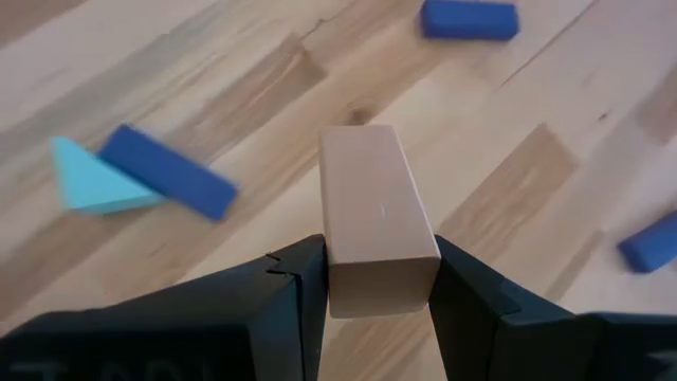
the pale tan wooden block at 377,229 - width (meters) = 0.029
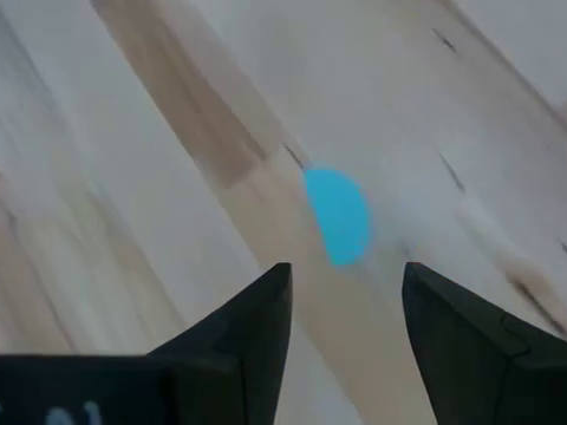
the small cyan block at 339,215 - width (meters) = 0.022
